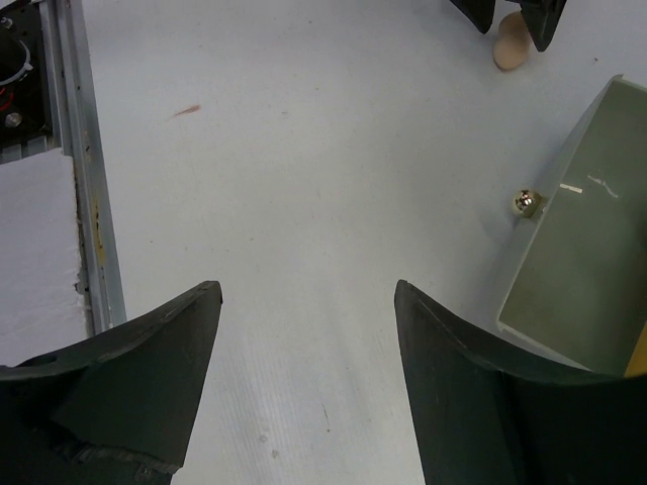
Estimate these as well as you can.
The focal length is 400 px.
the sponge at (x=513, y=47) left/right from fingers: right 193 millimetres
claw tip to the gold knob at (x=523, y=201) distance: 231 millimetres
finger-to-aluminium rail at (x=86, y=202) gap: 368 millimetres
the sponge at (x=513, y=47) distance from lens: 392 millimetres
